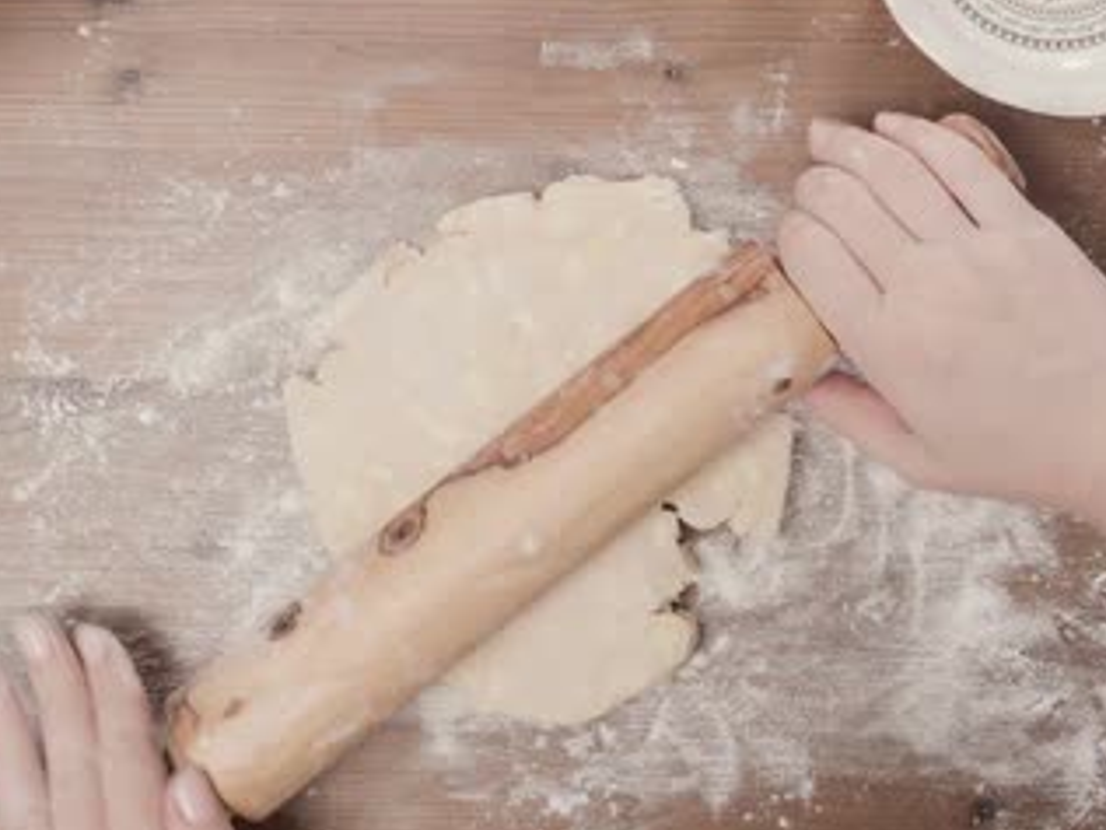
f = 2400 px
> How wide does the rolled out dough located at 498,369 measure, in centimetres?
19.8
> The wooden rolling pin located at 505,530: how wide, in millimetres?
52
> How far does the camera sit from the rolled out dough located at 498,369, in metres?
0.914
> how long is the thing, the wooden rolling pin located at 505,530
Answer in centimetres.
36.3
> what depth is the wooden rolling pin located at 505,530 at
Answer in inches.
33.6
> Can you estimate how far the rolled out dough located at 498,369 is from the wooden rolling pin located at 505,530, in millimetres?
83
